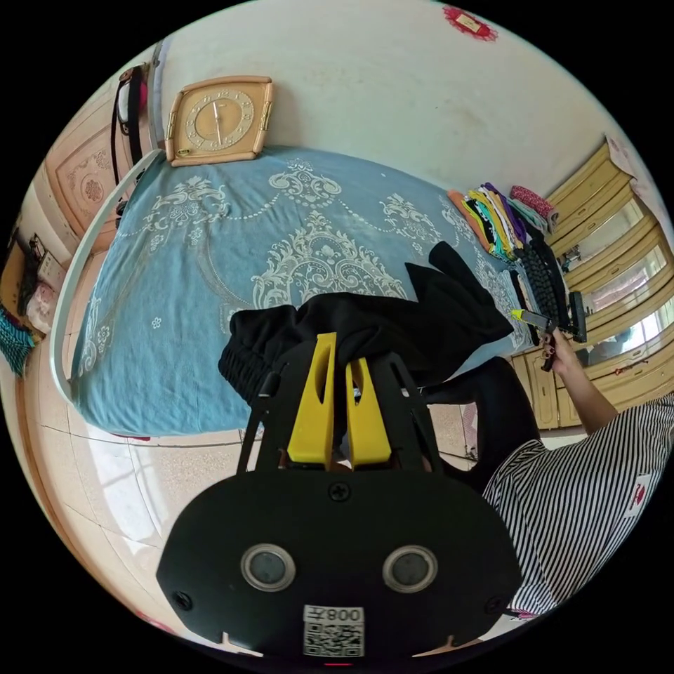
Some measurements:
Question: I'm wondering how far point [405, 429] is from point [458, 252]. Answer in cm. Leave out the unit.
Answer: 73.2

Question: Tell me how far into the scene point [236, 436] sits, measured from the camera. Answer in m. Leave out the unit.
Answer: 0.650

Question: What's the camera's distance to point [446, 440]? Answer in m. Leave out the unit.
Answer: 0.950

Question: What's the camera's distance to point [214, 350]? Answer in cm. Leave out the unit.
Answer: 26.9

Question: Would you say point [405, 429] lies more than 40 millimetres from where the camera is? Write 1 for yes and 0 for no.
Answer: 1

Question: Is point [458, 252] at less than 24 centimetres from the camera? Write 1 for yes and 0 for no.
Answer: 0

